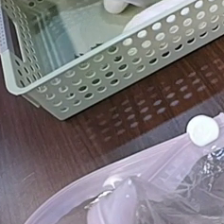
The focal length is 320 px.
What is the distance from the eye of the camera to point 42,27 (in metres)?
0.428

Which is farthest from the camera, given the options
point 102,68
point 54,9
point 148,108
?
point 54,9

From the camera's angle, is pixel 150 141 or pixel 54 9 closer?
pixel 150 141

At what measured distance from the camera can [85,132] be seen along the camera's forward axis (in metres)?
0.336

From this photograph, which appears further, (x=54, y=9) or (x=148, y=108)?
(x=54, y=9)

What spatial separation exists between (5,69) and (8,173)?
123mm

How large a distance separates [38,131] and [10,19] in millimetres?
141

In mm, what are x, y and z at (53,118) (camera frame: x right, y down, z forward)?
(-66, 8, 359)

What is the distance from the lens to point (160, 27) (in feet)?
0.907

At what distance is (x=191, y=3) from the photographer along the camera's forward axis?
10.25 inches

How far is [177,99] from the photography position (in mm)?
317

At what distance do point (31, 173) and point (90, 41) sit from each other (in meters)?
0.173

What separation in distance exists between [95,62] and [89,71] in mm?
11

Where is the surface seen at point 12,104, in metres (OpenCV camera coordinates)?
(-0.124, -0.008, 0.390)

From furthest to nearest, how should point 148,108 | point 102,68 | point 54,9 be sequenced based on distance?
point 54,9
point 148,108
point 102,68

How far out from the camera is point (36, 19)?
434mm

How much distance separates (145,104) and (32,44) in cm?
17.0

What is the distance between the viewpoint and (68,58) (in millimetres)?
386

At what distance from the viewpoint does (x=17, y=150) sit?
1.167 feet

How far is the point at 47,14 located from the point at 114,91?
7.13 inches

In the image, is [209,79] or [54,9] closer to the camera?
[209,79]

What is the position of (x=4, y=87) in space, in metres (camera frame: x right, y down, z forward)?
(-0.143, -0.031, 0.409)

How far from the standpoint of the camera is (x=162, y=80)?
0.332 metres
